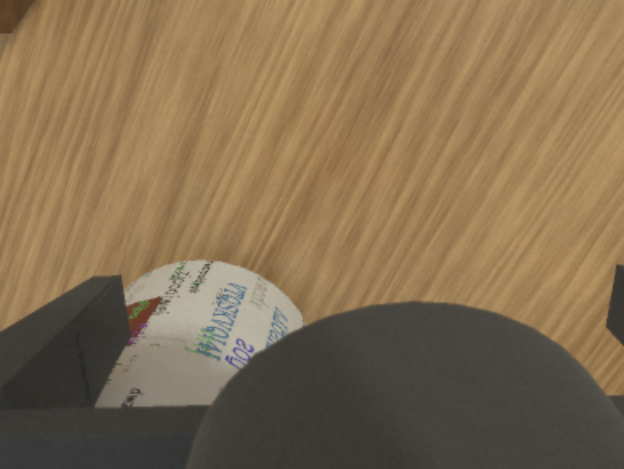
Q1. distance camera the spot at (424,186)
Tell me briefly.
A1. The estimated depth of the spot at (424,186) from the camera is 17.7 cm.

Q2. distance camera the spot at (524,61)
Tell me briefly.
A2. The estimated depth of the spot at (524,61) from the camera is 16.3 cm.

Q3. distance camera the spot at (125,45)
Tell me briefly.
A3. The estimated depth of the spot at (125,45) from the camera is 16.8 cm.

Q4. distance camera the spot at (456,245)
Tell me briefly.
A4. The estimated depth of the spot at (456,245) from the camera is 18.4 cm.

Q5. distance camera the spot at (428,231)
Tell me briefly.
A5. The estimated depth of the spot at (428,231) from the camera is 18.2 cm.

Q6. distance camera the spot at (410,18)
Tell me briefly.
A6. The estimated depth of the spot at (410,18) from the camera is 16.1 cm.

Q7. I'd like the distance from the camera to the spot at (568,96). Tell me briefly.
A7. The camera sees the spot at (568,96) at a depth of 16.6 cm.

